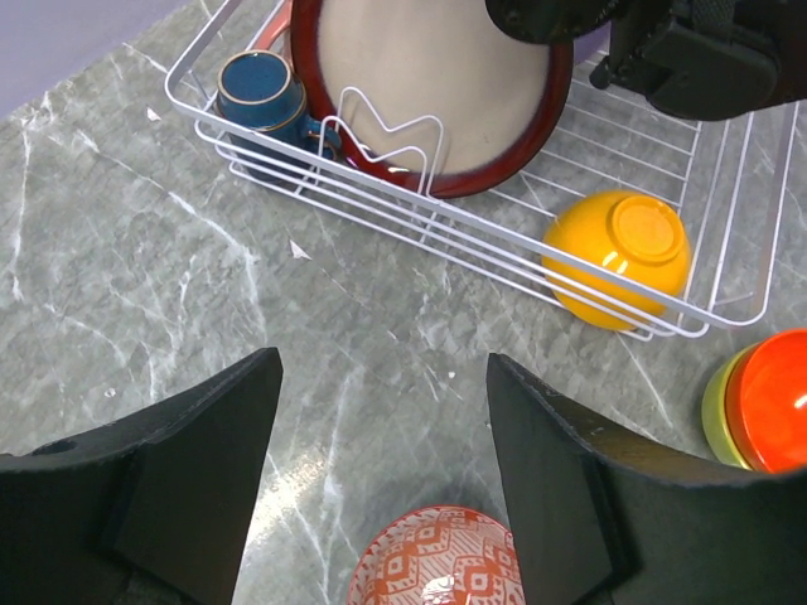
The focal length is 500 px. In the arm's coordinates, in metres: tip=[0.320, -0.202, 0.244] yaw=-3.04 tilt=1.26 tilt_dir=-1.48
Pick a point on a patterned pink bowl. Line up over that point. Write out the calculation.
Patterned pink bowl: pixel (444, 555)
Where the gripper would land: (381, 446)
Gap right in the picture ~ 0.044 m
Gap up in the picture ~ -0.071 m
Picture right, in the arm's axes = (cos(yaw), sin(yaw)) = (cos(-3.04), sin(-3.04)) = (-0.995, -0.101)
Picture up, in the arm's axes = (-sin(yaw), cos(yaw)) = (0.101, -0.995)
Move = gap right * picture right + gap up * picture up = 0.044 * (-0.995, -0.101) + (-0.071) * (0.101, -0.995) = (-0.051, 0.066) m
New position = tip + move = (0.320, -0.202) + (-0.051, 0.066) = (0.269, -0.136) m
Length of the move = sqrt((-0.051)**2 + 0.066**2) = 0.083 m
Lined up before the move (within 0.02 m)? 0.083 >= 0.02, so no
